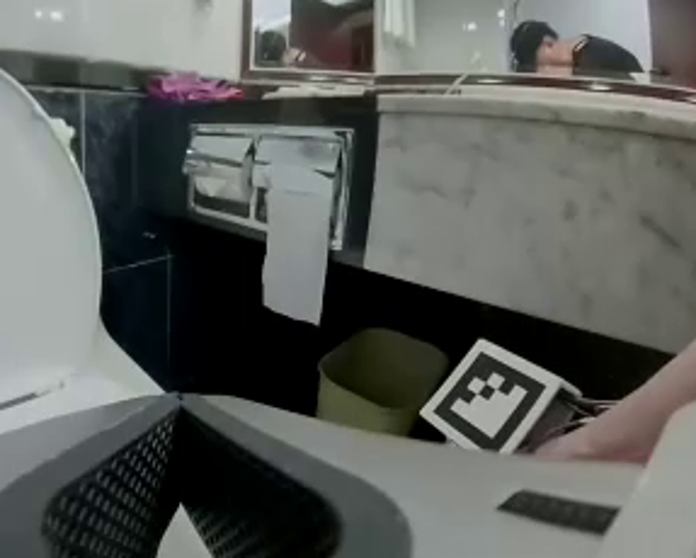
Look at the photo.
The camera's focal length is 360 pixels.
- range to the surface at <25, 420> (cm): 30.1
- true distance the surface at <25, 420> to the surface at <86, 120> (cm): 56.6
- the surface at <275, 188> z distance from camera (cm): 53.0
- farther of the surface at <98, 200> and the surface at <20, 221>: surface at <98, 200>
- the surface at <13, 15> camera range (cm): 33.4
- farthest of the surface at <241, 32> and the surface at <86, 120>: surface at <241, 32>
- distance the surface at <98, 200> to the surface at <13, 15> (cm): 41.0
